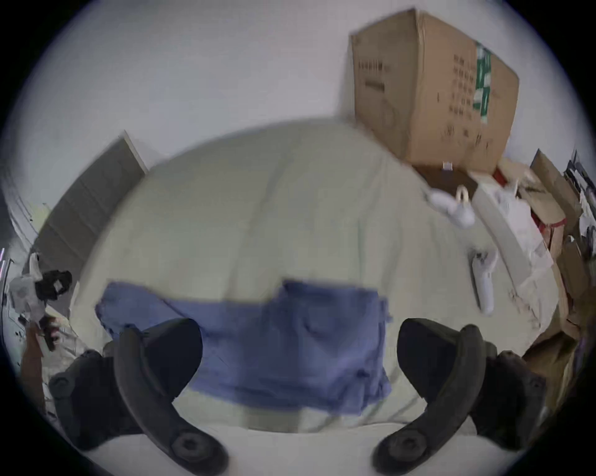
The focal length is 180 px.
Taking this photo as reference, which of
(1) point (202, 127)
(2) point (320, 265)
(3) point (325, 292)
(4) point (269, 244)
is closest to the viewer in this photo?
(3) point (325, 292)

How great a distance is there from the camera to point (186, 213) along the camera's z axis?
0.450 metres

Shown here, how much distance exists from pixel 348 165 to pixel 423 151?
0.256m

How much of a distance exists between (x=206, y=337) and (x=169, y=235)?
32.0 centimetres

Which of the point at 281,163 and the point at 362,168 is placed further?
the point at 281,163

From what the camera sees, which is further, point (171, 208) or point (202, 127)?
point (202, 127)

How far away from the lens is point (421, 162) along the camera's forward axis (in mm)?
444

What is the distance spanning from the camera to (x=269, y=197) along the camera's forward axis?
0.423 metres

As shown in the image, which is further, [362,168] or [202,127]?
[202,127]

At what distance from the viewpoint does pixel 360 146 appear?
0.543m

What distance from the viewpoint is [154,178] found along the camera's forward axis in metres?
0.748

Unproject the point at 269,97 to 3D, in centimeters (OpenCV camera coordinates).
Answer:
(-15.5, -76.0, 74.7)

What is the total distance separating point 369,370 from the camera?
0.174 m

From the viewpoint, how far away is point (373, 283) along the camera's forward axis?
26.1cm

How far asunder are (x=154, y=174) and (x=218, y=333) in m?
1.083

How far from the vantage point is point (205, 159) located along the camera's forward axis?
694 millimetres

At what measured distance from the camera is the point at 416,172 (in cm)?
42.5

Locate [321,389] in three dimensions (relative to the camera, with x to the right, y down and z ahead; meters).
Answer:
(0.029, 0.188, 0.166)

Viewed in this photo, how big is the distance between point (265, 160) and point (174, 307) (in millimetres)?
508

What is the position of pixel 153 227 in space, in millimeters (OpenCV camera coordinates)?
(-470, -36, 448)

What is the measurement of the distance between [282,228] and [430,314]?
0.315 meters

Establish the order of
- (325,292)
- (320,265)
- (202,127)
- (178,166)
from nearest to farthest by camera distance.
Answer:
(325,292), (320,265), (178,166), (202,127)

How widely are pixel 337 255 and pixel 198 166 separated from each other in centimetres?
70.7
